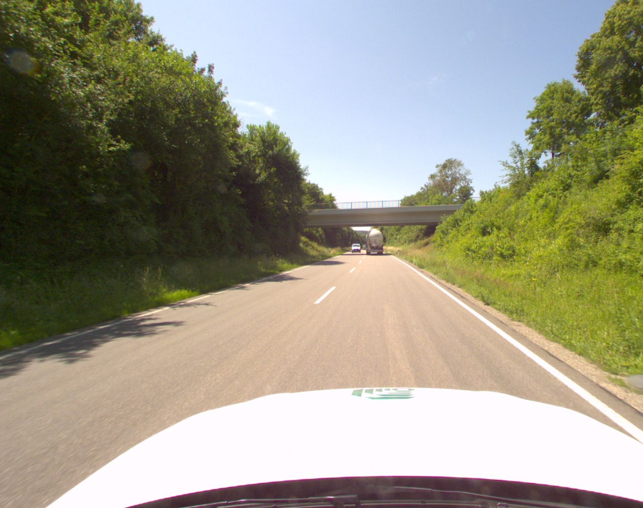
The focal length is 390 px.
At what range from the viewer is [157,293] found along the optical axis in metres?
13.1

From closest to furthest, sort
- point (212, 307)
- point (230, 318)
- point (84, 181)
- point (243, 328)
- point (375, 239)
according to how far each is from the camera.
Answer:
point (243, 328), point (230, 318), point (212, 307), point (84, 181), point (375, 239)

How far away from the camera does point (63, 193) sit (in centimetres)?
1399

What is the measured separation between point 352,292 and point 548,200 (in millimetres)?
21349

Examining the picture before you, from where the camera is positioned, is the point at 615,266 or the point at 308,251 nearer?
the point at 615,266

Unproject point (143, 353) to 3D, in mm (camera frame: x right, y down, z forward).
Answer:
(-2539, 1431, 6181)

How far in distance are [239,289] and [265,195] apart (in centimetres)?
2016

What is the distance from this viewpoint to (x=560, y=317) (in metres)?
6.78

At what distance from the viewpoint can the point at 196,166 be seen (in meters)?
21.5

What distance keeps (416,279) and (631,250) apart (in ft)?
25.7

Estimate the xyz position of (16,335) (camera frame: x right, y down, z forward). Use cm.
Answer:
(-532, 141, 782)

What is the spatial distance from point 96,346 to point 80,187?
30.7 ft

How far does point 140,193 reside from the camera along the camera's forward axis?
1693 cm

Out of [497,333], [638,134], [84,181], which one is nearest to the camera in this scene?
[497,333]

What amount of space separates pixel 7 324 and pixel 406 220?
54633 millimetres

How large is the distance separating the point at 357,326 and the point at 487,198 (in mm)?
42644

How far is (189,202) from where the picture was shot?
23594 mm

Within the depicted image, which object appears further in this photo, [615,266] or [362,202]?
[362,202]

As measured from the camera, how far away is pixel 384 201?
5899 cm

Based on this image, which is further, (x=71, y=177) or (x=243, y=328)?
(x=71, y=177)

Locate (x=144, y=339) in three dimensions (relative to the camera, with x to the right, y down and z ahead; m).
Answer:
(-2.94, 1.44, 7.19)

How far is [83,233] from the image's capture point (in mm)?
14990

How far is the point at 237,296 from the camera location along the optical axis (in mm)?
12745
